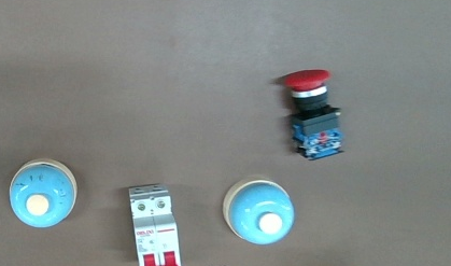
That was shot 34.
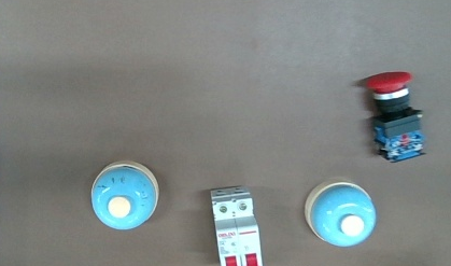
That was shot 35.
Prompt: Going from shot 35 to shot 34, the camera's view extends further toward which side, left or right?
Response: right

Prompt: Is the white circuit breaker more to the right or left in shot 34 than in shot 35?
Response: left

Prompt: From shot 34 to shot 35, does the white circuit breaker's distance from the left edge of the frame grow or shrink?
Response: grow

